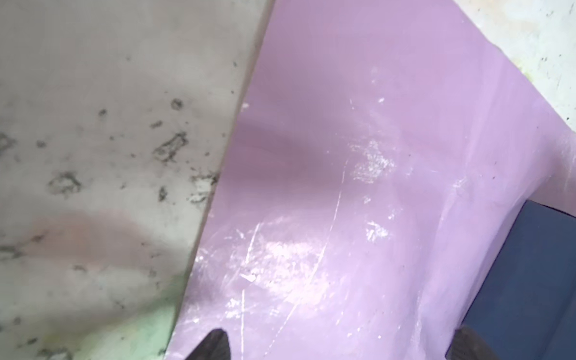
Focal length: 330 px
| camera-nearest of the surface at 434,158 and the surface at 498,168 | the surface at 434,158 |
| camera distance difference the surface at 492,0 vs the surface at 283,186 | 0.022 m |
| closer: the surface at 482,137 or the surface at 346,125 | the surface at 346,125 |
